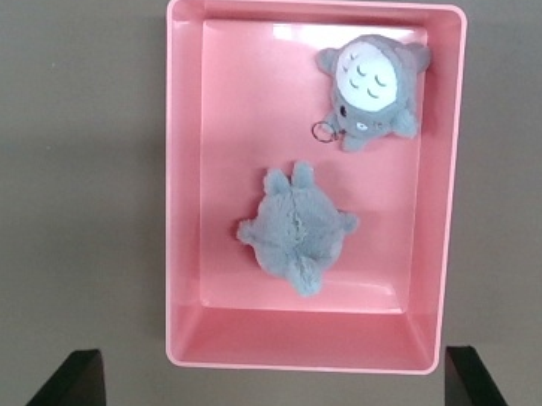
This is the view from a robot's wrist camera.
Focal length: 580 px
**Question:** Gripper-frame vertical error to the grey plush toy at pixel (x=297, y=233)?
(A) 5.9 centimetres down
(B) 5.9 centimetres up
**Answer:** A

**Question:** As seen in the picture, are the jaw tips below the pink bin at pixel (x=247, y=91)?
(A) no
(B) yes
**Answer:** B

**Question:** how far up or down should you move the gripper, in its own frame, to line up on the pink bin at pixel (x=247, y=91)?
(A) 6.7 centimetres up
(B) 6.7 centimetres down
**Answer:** A

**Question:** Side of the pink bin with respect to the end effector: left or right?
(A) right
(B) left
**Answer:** B

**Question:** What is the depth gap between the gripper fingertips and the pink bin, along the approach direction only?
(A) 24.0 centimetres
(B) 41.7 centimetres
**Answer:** B

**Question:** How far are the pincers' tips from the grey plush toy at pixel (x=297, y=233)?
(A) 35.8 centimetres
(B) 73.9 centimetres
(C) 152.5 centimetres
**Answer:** A

